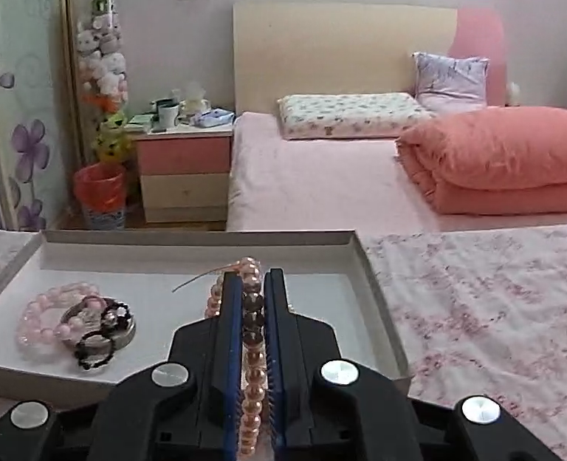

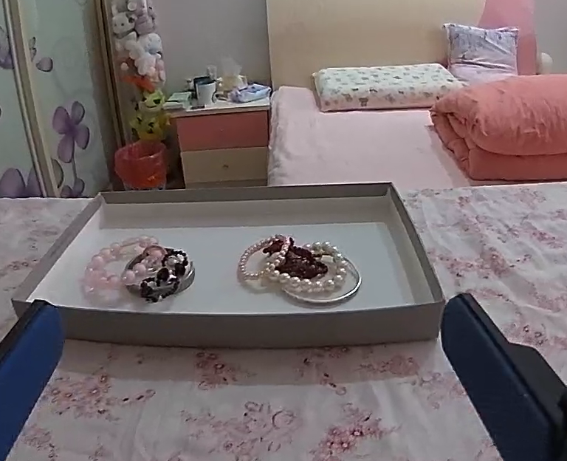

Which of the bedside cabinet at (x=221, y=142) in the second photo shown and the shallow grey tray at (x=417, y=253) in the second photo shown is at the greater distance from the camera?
The bedside cabinet is the more distant one.
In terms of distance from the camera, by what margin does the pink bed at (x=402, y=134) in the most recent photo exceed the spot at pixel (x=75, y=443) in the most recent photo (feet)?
4.5 feet more distance.
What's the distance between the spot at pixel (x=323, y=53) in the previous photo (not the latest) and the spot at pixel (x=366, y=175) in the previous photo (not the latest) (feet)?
3.1 feet or so.
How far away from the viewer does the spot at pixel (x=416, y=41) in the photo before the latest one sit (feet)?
Around 7.1 feet.
